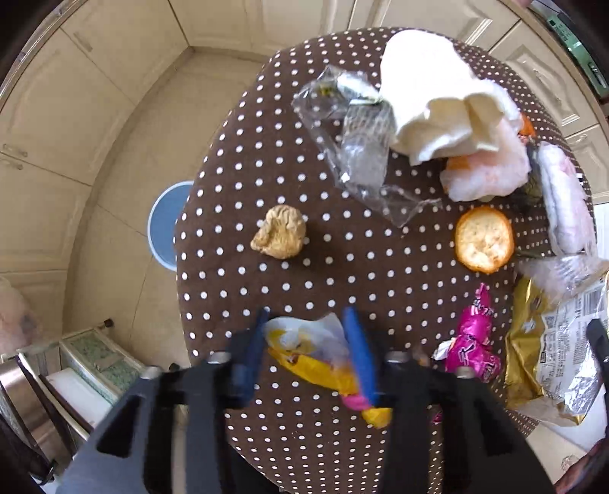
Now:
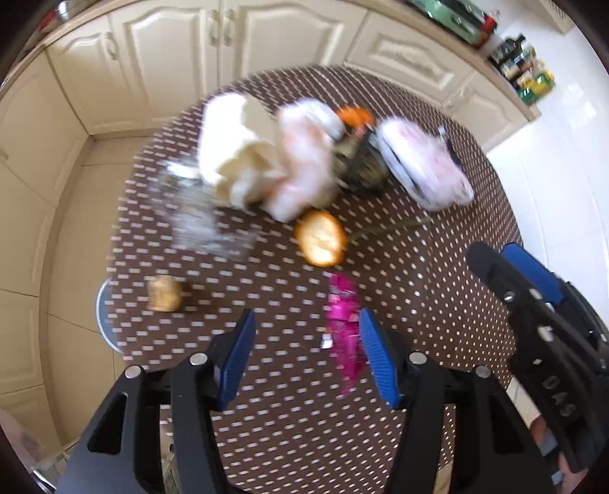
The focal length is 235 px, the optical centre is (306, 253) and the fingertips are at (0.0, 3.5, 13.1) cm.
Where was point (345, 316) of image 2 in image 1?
[481, 336]
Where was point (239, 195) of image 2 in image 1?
[433, 147]
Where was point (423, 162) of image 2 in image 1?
[574, 207]
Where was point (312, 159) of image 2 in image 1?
[519, 151]
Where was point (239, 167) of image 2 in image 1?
[449, 115]
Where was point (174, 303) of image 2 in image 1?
[291, 248]
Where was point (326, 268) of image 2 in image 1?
[467, 272]
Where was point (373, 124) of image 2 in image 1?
[535, 141]
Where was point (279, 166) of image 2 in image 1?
[495, 139]
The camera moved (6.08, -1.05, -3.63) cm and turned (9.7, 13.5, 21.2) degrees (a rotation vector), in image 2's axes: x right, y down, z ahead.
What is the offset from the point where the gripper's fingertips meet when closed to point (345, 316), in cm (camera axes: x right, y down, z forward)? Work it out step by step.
In image 1: (481, 336)
Lens distortion: too large to triangulate
Estimated depth ≈ 16.1 cm
Right of the camera ≈ 2.8 cm
Down from the camera ≈ 4.5 cm
Offset = (right, down, depth) - fingertips = (2.8, 4.5, 16.1) - (0.0, 3.5, 13.1) = (2.8, 1.0, 3.0) cm
Between the fingers? no
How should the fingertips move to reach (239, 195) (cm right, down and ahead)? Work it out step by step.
In image 1: (433, 147)
Lens distortion: too large to triangulate
Estimated depth ≈ 14.4 cm
Right of the camera ≈ -4.3 cm
Down from the camera ≈ -3.7 cm
Offset = (right, down, depth) - fingertips = (-4.3, -3.7, 14.4) - (0.0, 3.5, 13.1) = (-4.3, -7.2, 1.3) cm
Between the fingers? no
